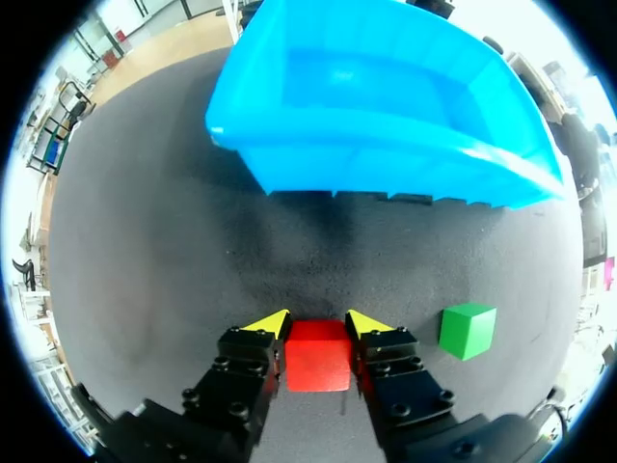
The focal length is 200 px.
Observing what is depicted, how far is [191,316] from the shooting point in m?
0.10

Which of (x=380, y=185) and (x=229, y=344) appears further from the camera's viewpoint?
(x=380, y=185)

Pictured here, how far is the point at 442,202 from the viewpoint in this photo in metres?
0.12

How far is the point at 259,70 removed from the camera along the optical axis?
0.199 feet

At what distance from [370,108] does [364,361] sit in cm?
15.0

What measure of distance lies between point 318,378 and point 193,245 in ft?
0.34

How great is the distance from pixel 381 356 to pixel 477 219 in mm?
129

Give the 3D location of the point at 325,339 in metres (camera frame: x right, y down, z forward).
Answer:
(0.003, 0.046, 0.083)

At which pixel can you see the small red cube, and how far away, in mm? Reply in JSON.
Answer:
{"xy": [317, 356], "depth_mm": 79}

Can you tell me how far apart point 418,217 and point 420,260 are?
0.090ft

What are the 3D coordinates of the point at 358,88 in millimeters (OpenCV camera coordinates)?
(31, -112, 122)

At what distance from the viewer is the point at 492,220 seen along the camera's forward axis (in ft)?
0.40

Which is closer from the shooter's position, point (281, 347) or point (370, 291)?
point (281, 347)

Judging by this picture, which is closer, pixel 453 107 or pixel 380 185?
pixel 380 185

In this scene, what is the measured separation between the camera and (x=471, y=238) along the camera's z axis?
11.9 cm

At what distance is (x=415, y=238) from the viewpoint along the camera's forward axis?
0.12 meters

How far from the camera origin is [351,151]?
63 millimetres

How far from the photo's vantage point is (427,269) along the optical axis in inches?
4.48
